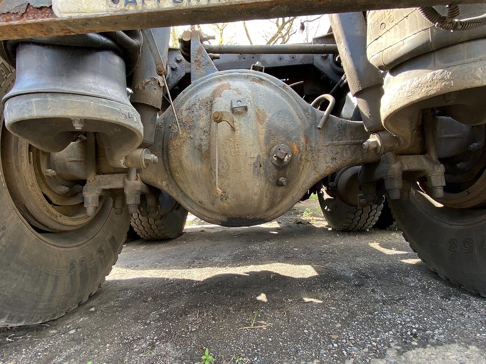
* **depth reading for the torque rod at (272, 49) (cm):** 139.3
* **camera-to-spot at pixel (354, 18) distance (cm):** 87.2
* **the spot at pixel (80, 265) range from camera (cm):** 101.7
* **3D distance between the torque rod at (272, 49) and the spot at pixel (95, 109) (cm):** 93.6
